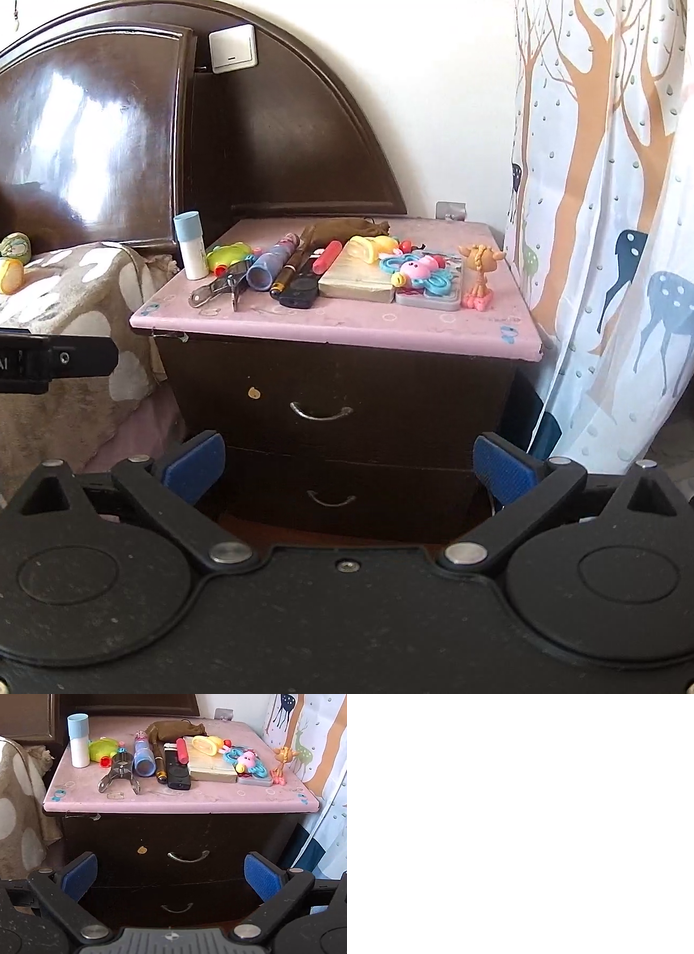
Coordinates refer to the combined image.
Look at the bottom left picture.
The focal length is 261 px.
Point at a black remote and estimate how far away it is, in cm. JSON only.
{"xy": [177, 770], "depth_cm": 43.8}
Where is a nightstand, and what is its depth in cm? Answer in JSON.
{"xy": [174, 835], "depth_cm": 43.4}
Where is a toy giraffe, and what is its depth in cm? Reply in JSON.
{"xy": [281, 765], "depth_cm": 46.0}
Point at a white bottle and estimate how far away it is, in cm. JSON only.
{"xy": [79, 740], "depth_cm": 41.1}
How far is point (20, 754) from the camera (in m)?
0.431
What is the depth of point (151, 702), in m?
0.656
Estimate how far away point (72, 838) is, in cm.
41.1
